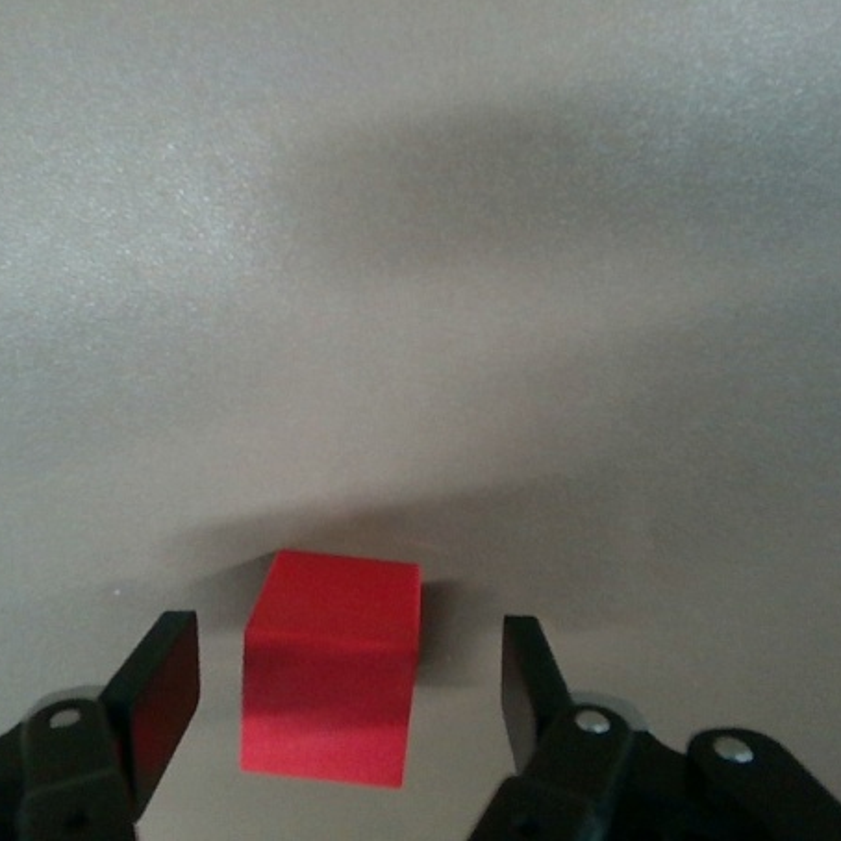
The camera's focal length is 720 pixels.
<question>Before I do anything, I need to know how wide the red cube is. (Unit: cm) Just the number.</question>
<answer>3.5</answer>
